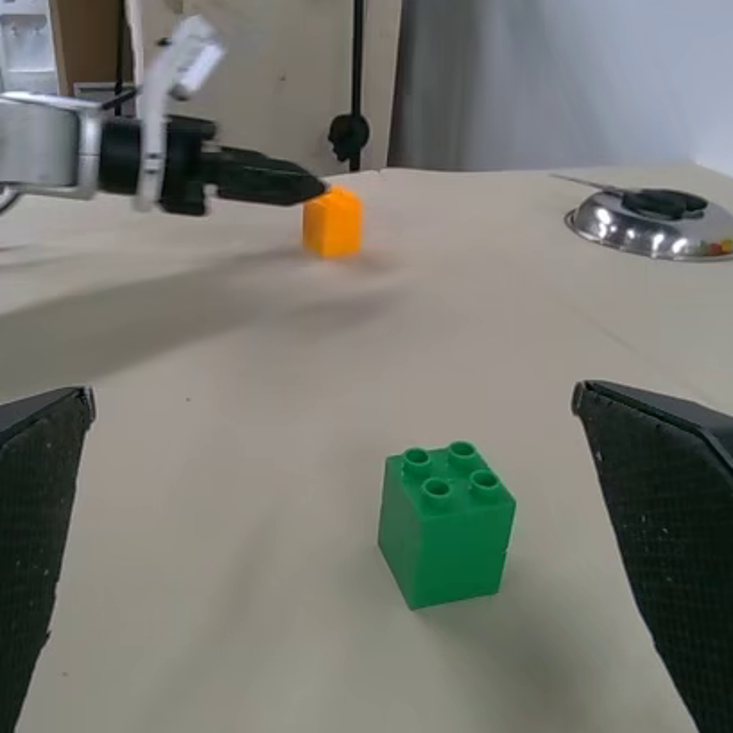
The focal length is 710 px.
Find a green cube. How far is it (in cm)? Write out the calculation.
Location: (447, 524)
Endpoints: (436, 448), (458, 601)
Apparent size = √((458 - 436)² + (601 - 448)²) = 155 px
Actual size ≈ 5.0 cm
Distance = focal length · actual size / apparent size = 710 · 5.0 / 155 = 22.9 cm
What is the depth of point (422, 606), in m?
0.227
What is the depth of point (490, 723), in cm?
19.0
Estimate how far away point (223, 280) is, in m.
0.458
